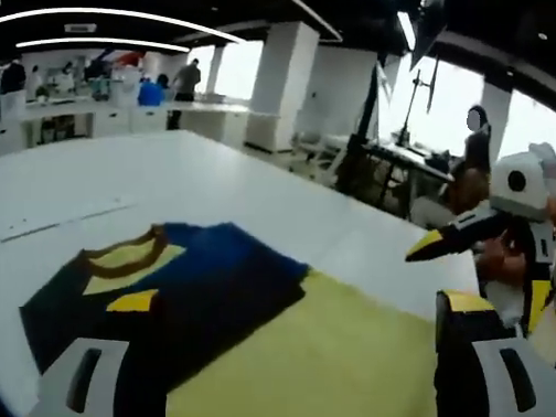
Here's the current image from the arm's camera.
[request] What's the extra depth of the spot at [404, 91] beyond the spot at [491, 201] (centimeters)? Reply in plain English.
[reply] The spot at [404, 91] is 317.8 centimeters farther back.
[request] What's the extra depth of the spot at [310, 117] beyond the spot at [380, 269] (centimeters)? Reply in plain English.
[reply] The spot at [310, 117] is 404.2 centimeters farther back.
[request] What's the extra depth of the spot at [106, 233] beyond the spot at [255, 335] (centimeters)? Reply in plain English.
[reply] The spot at [106, 233] is 7.2 centimeters farther back.
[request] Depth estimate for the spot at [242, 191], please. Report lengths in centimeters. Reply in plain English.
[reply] Approximately 49.6 centimeters.
